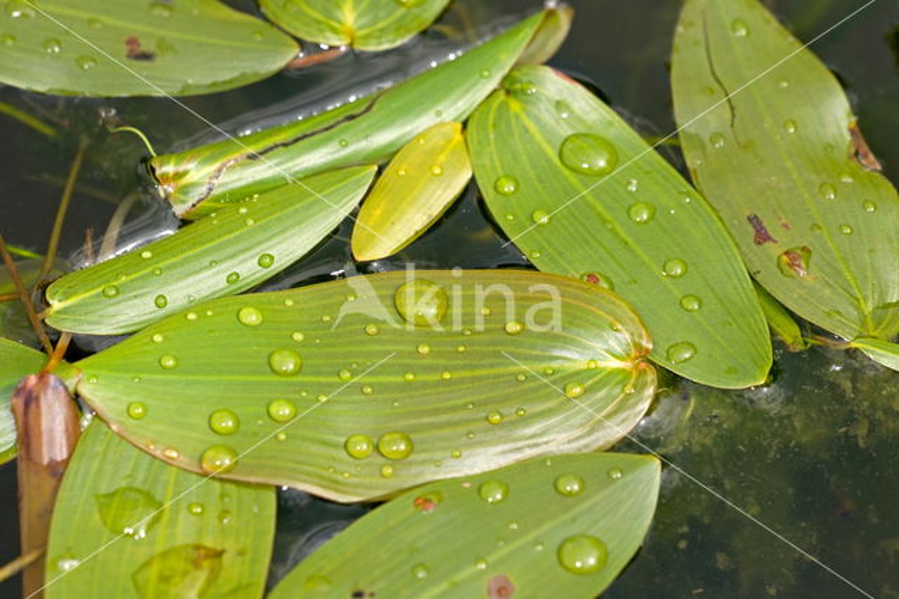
The distance between the lens and the yellow-green leaf at (412, 191) is 0.187 metres.
The longest side of the floating green leaf at (379, 380) is approximately 0.078 metres.
Side to side, the width of the yellow-green leaf at (412, 191) is about 0.011 metres.
Measured across, the floating green leaf at (379, 380) comes to 0.030 metres.
The floating green leaf at (379, 380) appears at a camera distance of 0.170 metres.
The small water bead at (589, 155) lies at roughly 0.189 metres from the camera.
